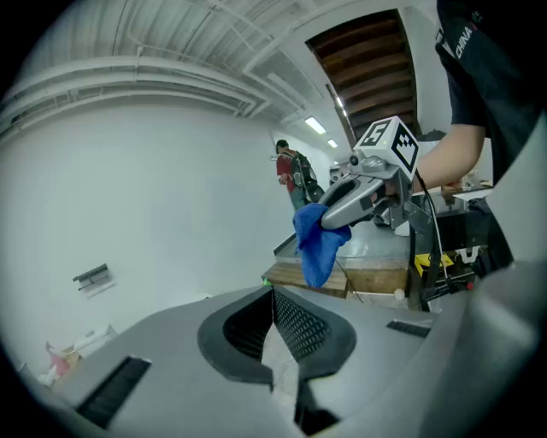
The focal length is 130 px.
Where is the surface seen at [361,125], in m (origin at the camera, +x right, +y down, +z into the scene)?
(1.562, -1.686, 1.747)

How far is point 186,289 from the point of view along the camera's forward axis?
0.954 meters

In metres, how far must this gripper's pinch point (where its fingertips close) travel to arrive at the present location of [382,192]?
0.173

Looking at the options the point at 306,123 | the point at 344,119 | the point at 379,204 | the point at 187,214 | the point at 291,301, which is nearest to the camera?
the point at 291,301

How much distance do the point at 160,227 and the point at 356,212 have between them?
1300mm

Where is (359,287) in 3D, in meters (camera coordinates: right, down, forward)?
(0.842, 0.674, 1.049)

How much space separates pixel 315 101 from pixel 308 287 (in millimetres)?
3210

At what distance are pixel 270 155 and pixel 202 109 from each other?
1306 millimetres

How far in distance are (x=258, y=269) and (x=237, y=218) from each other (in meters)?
0.708

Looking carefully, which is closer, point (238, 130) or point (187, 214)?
point (187, 214)

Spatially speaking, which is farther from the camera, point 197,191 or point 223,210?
point 223,210

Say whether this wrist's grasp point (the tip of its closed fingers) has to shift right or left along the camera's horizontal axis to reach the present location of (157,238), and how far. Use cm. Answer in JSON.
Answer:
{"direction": "left", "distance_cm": 97.5}

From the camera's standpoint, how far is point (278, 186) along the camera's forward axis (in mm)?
2212

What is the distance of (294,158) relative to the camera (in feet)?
5.056

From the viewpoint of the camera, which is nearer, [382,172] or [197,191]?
[382,172]

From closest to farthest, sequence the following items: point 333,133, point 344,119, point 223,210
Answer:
1. point 223,210
2. point 344,119
3. point 333,133

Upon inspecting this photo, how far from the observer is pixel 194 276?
3.394 feet

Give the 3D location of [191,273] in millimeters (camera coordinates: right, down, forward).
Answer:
(-751, 496, 1023)

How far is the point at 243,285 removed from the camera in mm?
1401

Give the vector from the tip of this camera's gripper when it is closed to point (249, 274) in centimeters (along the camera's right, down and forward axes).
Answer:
(-30.7, 61.5, 138.3)

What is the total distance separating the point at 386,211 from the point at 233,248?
4.690ft

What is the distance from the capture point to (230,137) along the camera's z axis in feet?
5.197

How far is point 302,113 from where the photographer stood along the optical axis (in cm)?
225.1

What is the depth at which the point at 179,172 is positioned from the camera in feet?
3.483

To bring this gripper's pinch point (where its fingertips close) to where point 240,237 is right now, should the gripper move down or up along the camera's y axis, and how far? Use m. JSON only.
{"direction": "down", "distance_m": 0.160}

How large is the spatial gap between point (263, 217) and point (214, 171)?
885 mm

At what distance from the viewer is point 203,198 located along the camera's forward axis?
1232mm
